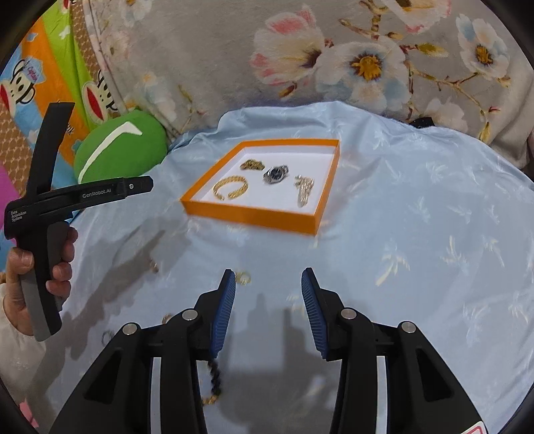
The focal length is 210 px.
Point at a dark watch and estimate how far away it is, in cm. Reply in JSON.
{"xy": [275, 174], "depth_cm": 31.9}
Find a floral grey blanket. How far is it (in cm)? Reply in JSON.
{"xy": [234, 57], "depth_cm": 36.4}
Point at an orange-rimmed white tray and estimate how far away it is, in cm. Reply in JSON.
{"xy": [254, 215], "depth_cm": 24.7}
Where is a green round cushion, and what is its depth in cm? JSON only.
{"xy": [120, 150], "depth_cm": 48.3}
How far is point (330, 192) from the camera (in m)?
0.279
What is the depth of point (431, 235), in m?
0.191
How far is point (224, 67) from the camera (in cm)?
39.1
